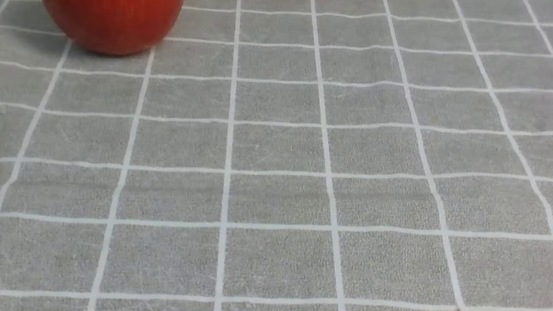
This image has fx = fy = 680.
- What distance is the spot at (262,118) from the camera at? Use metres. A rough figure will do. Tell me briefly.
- About 0.36 metres from the camera.
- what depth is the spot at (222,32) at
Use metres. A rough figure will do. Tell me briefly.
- The camera is 0.42 metres from the spot at (222,32).
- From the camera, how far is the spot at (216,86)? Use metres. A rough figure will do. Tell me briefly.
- Depth: 0.38 metres.
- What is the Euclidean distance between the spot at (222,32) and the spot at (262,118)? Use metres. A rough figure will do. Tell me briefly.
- I'd say 0.09 metres.
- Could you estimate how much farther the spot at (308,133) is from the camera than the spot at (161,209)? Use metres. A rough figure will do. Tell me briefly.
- Approximately 0.05 metres.
